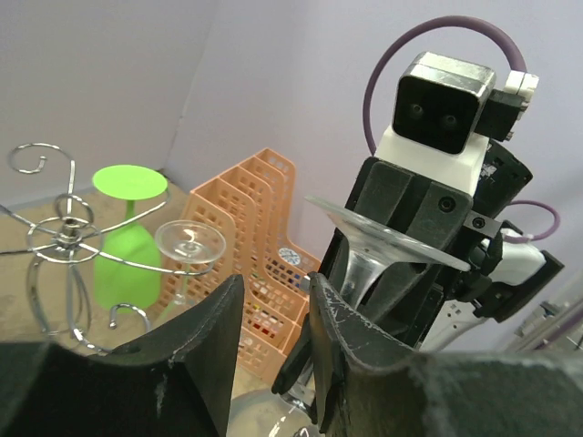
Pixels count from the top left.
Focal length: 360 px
Taking depth into account, the point at 254,175 and the point at 73,224 are forty-seven centimetres apart.
As the crow flies, the point at 452,275 to the point at 496,225 is four centimetres.
Relative to the camera, the point at 254,175 sits at a depth of seventy-five centimetres.
The actual distance between the point at 189,409 and the point at 189,58 is close to ninety-seven centimetres.
From the viewpoint of this photo, the point at 189,58 is eighty-nine centimetres away.
The distance from the camera to the point at 73,224 is thirty centimetres.
Measured from the camera, the point at 56,256 sits behind the point at 496,225 by twelve centimetres.
